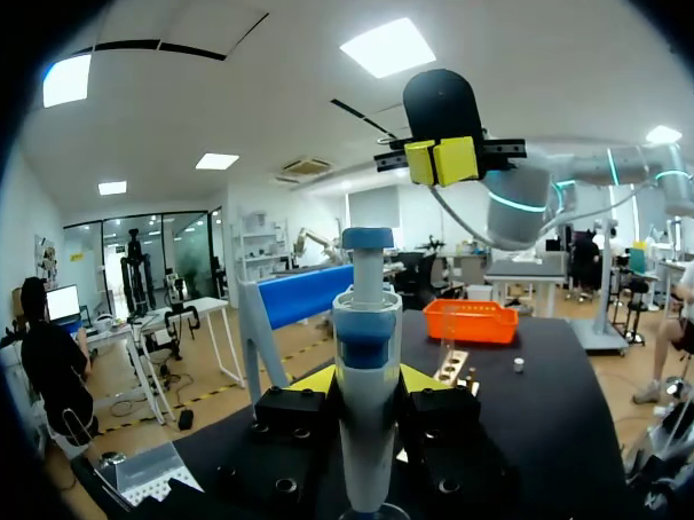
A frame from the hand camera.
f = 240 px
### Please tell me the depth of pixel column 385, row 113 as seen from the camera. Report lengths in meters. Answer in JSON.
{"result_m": 2.56}

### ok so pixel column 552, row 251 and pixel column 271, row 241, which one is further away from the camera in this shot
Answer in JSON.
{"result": "pixel column 271, row 241"}

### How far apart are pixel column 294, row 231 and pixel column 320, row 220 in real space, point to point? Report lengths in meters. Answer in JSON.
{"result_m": 0.93}

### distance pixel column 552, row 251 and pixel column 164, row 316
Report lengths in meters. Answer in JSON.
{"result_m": 5.71}

